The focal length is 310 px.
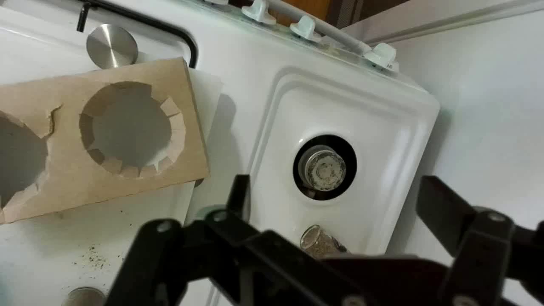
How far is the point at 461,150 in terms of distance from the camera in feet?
1.523

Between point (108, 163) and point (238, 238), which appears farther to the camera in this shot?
point (108, 163)

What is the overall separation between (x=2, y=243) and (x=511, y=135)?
60.9cm

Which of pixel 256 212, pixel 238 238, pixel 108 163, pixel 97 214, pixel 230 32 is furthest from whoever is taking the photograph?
pixel 256 212

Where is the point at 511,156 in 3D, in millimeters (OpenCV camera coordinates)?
(302, 3, 397)

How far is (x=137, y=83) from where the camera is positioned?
1.005 ft

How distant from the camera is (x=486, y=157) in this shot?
1.405ft

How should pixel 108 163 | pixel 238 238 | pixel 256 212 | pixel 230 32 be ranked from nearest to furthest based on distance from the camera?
pixel 238 238, pixel 108 163, pixel 230 32, pixel 256 212

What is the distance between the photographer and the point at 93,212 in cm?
34.8

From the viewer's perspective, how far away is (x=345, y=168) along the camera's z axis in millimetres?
461

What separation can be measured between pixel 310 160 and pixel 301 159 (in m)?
0.013

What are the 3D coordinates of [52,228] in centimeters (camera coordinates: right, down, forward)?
(-24.1, 8.1, 34.0)

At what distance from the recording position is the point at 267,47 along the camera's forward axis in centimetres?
40.7

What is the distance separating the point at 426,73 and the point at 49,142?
1.829 ft

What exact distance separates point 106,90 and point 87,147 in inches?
2.27

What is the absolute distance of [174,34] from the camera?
37.8 cm

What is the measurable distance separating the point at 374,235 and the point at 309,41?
1.031ft

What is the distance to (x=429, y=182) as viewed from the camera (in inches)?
5.83

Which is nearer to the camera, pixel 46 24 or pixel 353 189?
pixel 46 24

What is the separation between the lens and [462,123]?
47.0 cm

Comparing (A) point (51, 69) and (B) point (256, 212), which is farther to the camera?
(B) point (256, 212)

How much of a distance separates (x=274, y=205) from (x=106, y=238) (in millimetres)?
219

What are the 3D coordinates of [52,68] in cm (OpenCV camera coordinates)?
(-23.5, -9.1, 33.1)
